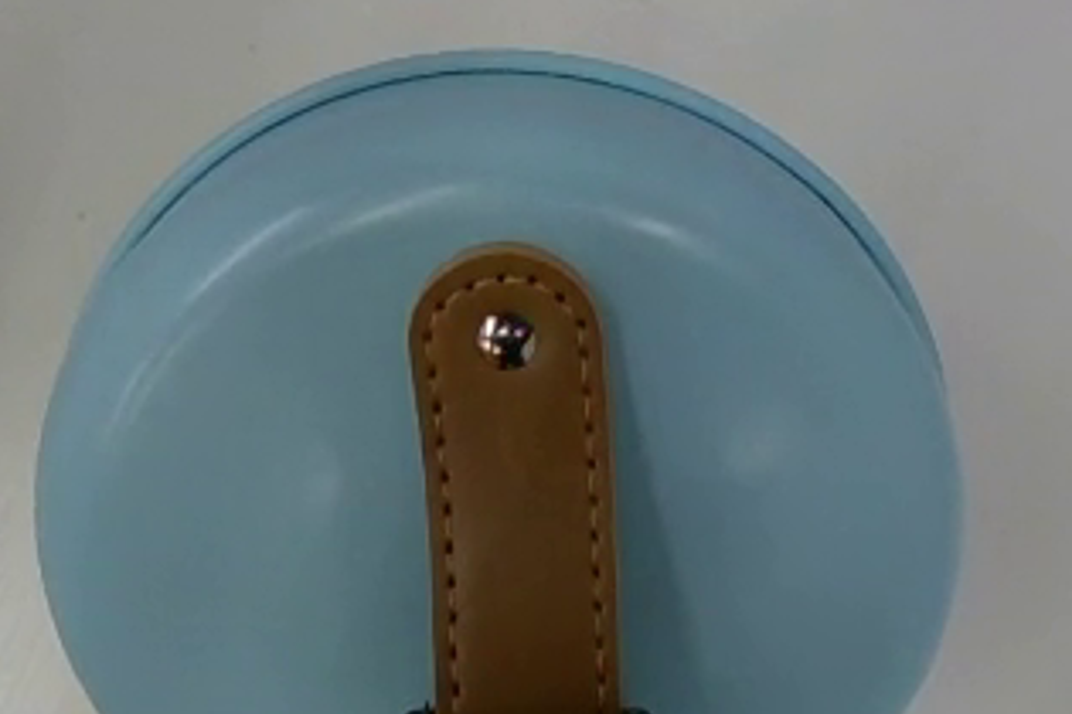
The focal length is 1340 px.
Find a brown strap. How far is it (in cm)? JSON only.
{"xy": [505, 331], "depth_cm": 13.7}
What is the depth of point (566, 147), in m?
0.137
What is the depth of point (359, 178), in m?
0.138
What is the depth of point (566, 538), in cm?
14.1
